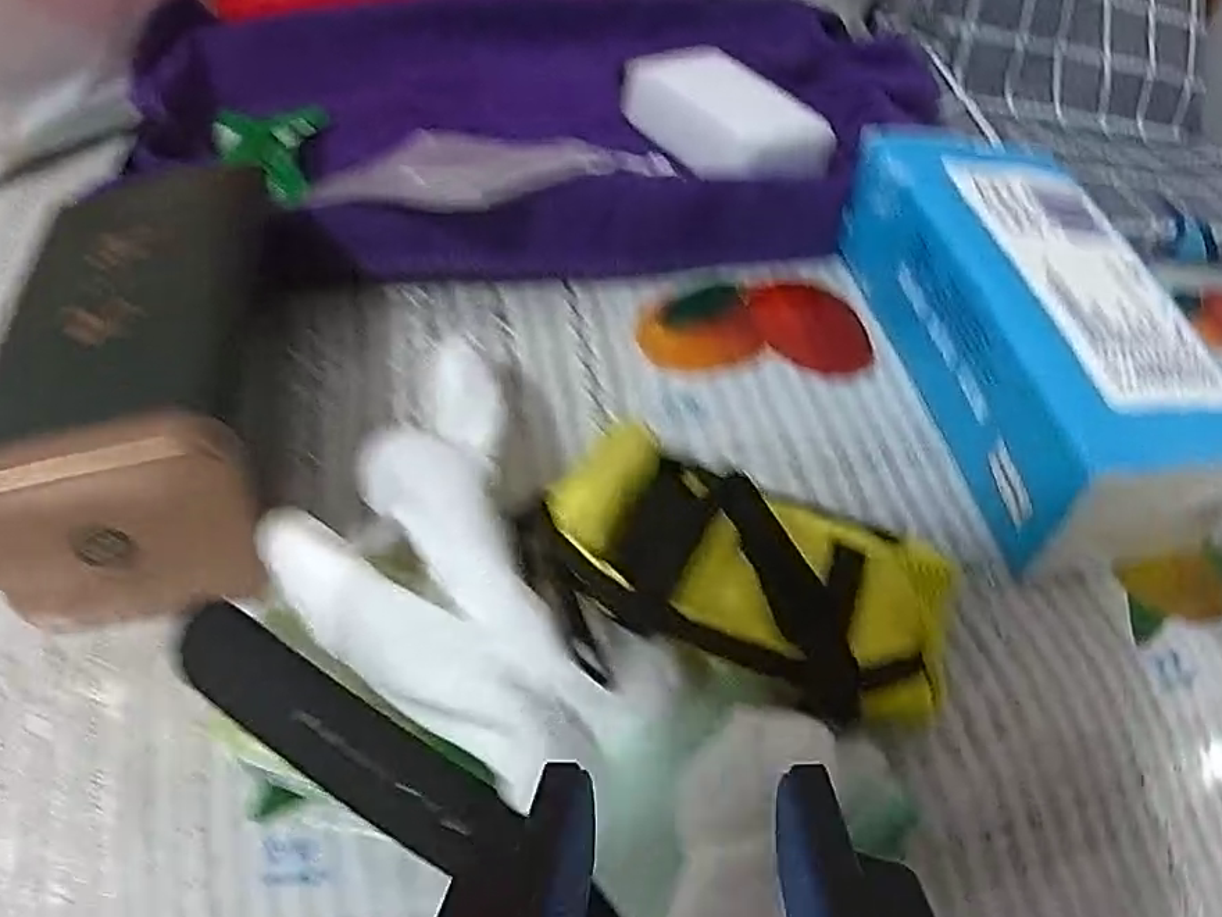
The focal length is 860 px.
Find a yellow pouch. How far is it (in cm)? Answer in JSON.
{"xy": [801, 595], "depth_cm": 18.2}
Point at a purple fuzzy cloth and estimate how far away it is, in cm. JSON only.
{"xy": [476, 63], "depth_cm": 36.7}
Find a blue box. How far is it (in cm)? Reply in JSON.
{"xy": [1086, 414], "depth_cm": 20.5}
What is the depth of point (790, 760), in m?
0.167
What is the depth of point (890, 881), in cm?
9.0
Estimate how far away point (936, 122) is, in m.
0.356
